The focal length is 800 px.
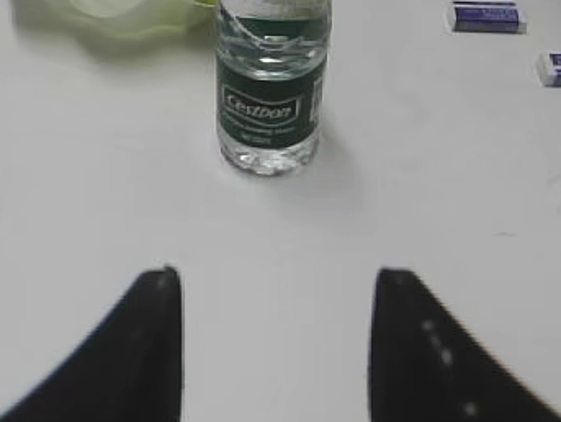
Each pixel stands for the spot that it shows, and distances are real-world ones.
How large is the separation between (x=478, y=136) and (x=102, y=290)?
0.766 feet

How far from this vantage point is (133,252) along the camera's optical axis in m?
0.419

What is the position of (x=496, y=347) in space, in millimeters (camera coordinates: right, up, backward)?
(102, -64, -399)

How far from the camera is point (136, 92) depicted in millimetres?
487

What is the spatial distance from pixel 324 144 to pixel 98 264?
0.478 ft

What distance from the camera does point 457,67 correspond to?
20.17 inches

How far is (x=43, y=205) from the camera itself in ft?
1.425

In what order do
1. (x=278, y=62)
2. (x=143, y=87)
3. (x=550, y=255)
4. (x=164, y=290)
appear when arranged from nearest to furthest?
(x=164, y=290)
(x=278, y=62)
(x=550, y=255)
(x=143, y=87)

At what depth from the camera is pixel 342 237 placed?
1.415ft

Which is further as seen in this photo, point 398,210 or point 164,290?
point 398,210

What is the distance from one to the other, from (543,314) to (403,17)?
227mm

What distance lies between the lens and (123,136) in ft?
1.526

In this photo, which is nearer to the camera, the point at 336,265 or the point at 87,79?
the point at 336,265

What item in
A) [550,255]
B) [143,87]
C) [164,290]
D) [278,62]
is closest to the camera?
[164,290]

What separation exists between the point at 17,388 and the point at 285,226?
15.3 cm

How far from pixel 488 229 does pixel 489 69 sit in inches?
4.98

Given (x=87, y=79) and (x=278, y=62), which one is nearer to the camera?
(x=278, y=62)

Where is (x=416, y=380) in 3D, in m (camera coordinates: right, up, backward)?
(0.015, -0.019, -0.094)

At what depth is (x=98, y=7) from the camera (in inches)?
20.82

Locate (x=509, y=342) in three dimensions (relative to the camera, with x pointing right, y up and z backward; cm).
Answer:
(10.9, -6.2, -40.1)

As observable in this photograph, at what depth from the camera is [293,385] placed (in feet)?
1.256

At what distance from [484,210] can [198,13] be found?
20.5cm

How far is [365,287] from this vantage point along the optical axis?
41.4cm
